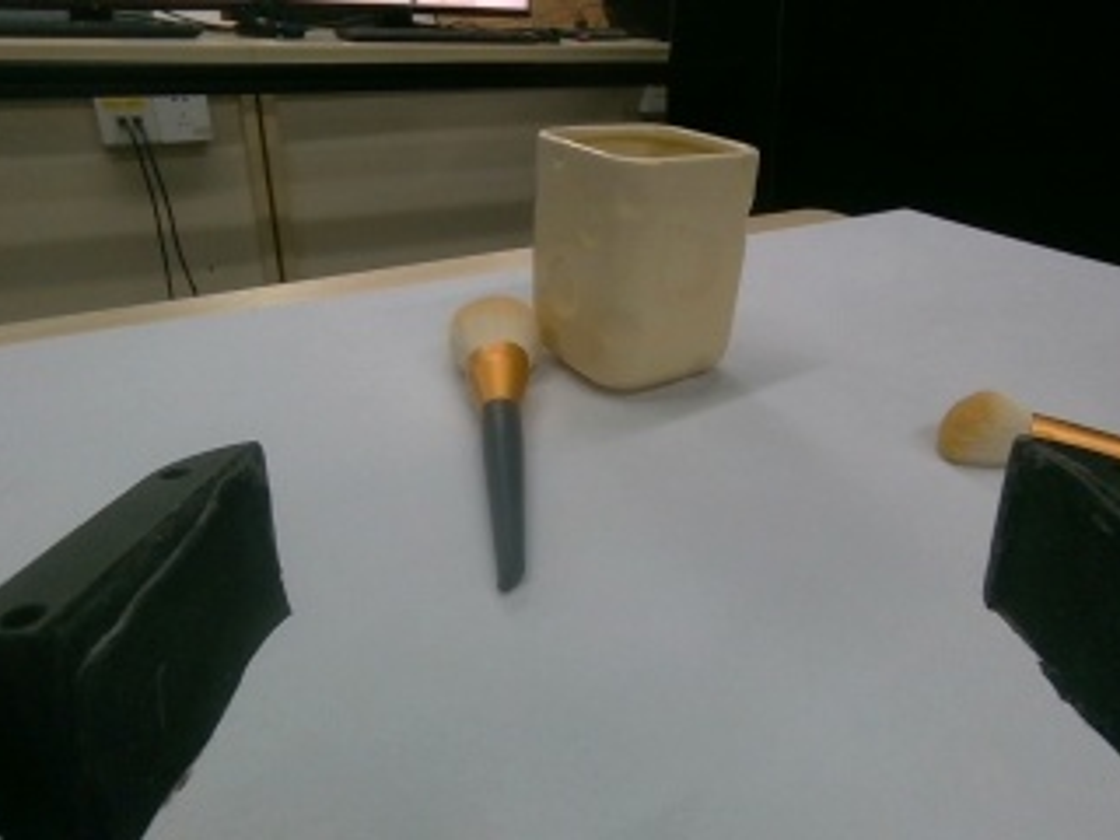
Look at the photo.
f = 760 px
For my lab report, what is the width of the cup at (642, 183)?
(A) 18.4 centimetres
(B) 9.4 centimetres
(B) 9.4 centimetres
